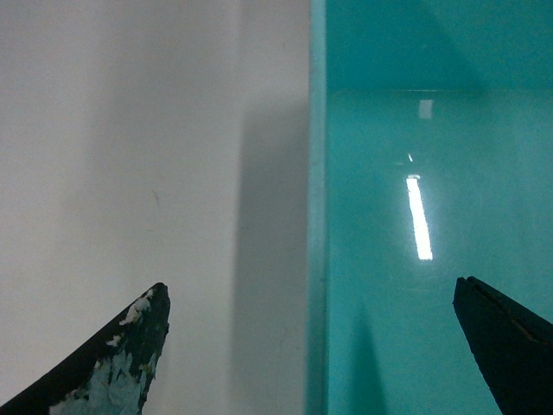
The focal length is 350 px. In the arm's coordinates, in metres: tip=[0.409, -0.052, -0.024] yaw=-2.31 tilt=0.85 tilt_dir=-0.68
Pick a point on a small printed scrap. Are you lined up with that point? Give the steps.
Small printed scrap: pixel (104, 378)
Where the gripper would land, going straight down: (316, 306)
Offset right in the image ≈ -0.043 m
Offset up in the image ≈ -0.017 m
Image right, in the arm's axes = (cos(yaw), sin(yaw)) = (cos(-2.31), sin(-2.31)) = (-0.674, -0.739)
Image up, in the arm's axes = (-sin(yaw), cos(yaw)) = (0.739, -0.674)
Move = offset right * image right + offset up * image up = -0.043 * (-0.674, -0.739) + (-0.017) * (0.739, -0.674) = (0.016, 0.043) m
Goal = tip + move = (0.409, -0.052) + (0.016, 0.043) = (0.425, -0.009) m
Length of the move = sqrt(0.016^2 + 0.043^2) = 0.046 m
Lined up (within 0.02 m)? 0.046 >= 0.02, so no
